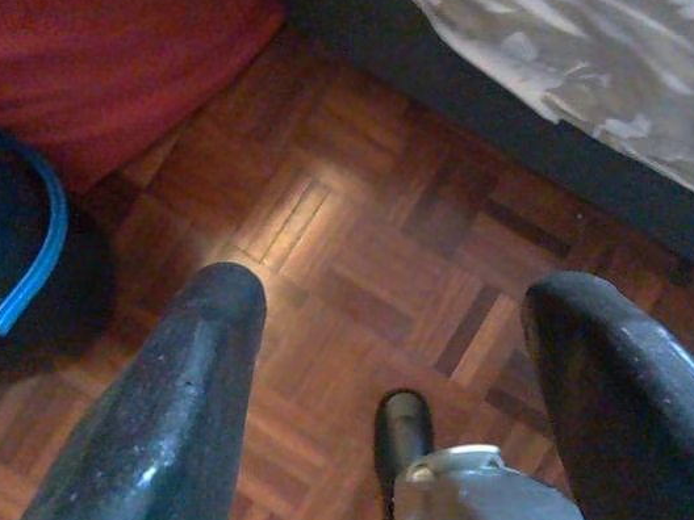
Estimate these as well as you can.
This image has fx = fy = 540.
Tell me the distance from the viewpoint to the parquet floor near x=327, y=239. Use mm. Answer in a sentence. It's 670 millimeters away.
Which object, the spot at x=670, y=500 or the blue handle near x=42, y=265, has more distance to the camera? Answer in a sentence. The blue handle near x=42, y=265 is farther.
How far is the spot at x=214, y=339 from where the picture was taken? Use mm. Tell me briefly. 70 millimeters or so.
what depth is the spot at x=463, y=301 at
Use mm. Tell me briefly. Around 659 millimeters.
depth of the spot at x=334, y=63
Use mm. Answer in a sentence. That's 671 millimeters.
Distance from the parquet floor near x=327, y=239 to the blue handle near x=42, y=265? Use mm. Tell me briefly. Approximately 336 millimeters.
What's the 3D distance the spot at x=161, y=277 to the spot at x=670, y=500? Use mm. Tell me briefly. Estimated: 675 millimeters.
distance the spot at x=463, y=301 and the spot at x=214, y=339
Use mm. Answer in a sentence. It's about 611 millimeters.
